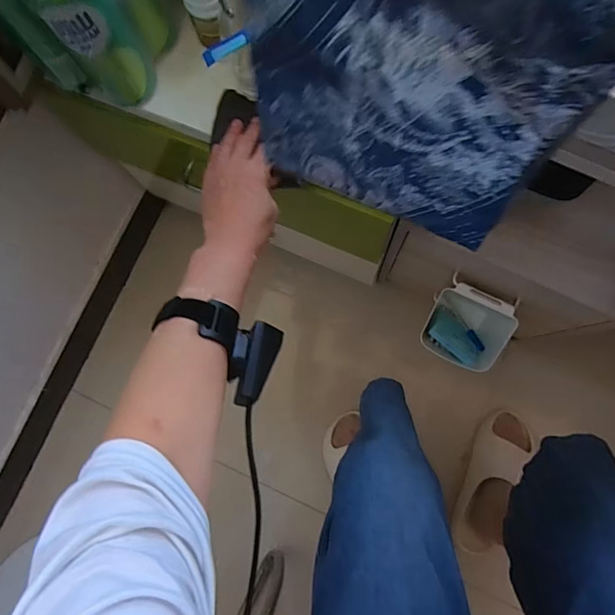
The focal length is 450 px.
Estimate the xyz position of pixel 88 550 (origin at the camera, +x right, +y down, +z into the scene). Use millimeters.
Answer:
(-106, 118, 220)

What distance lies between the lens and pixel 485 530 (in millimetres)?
797

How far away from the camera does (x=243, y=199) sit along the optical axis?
41.8cm

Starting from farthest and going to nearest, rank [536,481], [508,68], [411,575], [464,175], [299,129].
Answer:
[536,481] > [411,575] > [299,129] > [464,175] > [508,68]

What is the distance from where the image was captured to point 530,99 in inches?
4.98

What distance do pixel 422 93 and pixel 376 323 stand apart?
1293mm

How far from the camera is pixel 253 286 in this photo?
1.373 metres

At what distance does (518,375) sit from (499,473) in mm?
429

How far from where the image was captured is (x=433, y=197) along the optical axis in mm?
166

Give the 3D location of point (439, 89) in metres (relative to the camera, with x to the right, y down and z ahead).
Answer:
(0.038, -0.064, 0.132)

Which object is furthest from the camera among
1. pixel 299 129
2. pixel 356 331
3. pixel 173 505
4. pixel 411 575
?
pixel 356 331

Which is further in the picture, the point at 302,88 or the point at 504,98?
the point at 302,88

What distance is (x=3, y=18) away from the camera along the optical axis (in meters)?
0.418

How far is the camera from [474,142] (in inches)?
5.52

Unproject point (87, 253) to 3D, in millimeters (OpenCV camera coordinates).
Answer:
(-419, -103, 860)

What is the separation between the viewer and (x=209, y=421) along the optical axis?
0.311 meters

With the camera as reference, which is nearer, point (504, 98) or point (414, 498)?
point (504, 98)

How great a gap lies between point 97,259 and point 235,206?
1.879 ft

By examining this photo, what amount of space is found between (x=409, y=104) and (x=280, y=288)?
1.258 meters

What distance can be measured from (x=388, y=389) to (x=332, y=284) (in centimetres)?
84.6

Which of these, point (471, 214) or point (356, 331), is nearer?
point (471, 214)

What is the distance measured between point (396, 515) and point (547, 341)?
85.7cm

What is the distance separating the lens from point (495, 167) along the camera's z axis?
0.145 meters
